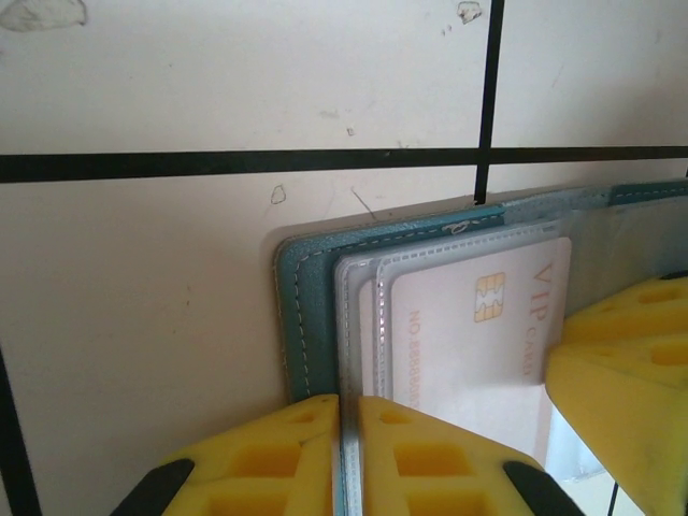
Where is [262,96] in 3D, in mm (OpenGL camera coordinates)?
(-14, 29, -74)

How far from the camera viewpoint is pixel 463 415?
107mm

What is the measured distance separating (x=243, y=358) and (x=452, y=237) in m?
0.051

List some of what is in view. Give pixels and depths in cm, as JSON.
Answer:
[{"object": "pale whitish credit card", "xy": [473, 333], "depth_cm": 10.1}]

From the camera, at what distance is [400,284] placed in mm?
89

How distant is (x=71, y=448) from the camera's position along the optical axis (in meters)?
0.074

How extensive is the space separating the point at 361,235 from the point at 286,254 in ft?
0.052

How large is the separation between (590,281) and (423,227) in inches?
2.45

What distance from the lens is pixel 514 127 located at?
0.104 metres

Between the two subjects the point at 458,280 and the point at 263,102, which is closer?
the point at 263,102

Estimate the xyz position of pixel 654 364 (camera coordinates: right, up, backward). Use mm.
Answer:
(67, -22, -91)

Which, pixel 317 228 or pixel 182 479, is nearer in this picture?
pixel 182 479

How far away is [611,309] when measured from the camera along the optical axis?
118mm

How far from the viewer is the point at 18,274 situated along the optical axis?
0.209 feet

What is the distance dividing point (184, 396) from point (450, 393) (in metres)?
0.061

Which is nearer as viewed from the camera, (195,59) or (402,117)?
(195,59)

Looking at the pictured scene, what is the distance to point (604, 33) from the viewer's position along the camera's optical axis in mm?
110

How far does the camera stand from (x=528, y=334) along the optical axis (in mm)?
109
